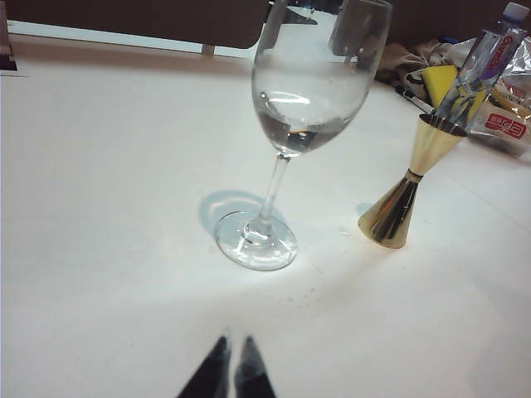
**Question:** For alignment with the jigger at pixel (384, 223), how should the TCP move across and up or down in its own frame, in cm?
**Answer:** right by 11.7 / down by 12.0

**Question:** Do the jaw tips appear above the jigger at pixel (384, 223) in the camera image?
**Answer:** no

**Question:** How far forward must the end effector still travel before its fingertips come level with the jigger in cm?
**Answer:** 24.9

